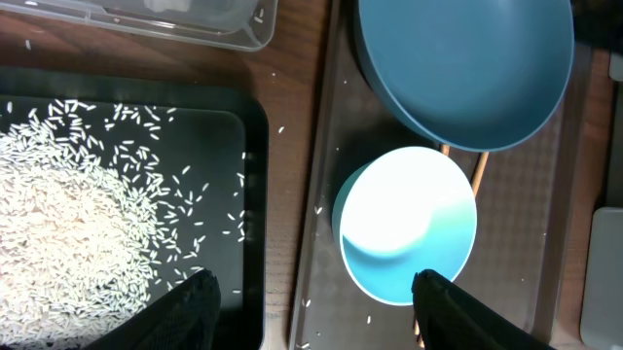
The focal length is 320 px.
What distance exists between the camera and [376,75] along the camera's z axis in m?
0.234

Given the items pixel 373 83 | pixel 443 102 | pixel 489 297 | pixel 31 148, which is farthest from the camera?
pixel 489 297

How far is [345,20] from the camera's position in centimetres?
25.8

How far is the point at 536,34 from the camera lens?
0.936ft

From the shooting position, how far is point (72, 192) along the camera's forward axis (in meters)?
0.202

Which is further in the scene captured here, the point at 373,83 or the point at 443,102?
the point at 443,102

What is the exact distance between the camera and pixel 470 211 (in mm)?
252

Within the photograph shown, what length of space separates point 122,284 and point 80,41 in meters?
0.163

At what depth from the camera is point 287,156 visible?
0.252m

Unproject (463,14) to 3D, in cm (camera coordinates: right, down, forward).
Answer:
(14.0, -15.1, 29.2)

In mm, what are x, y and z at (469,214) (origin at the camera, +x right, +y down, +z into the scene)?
(125, 31, 254)

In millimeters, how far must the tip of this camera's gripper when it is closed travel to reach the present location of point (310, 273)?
172

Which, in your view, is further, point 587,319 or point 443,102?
point 587,319

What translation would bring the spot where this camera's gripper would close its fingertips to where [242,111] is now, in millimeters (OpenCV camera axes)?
(-49, -79, 128)

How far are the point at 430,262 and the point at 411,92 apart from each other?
0.490 feet

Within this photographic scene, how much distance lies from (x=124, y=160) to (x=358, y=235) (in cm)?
18.6

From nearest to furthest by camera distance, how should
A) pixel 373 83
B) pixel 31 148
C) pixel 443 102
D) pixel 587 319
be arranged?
pixel 31 148
pixel 373 83
pixel 443 102
pixel 587 319

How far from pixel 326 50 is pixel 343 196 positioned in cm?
11.9

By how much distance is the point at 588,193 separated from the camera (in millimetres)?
369

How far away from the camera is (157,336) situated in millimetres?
65

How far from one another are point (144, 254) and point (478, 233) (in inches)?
11.81

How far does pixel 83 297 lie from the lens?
0.208 meters

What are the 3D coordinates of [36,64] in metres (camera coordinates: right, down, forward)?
(-0.172, -0.069, 0.194)

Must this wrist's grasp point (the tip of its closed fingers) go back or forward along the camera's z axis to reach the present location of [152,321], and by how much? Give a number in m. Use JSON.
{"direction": "back", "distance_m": 0.032}

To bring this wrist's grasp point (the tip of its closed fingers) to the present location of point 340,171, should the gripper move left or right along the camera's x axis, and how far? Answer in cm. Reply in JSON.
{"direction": "right", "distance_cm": 2.3}

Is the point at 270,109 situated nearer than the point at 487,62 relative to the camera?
Yes

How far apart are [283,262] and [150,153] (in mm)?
130
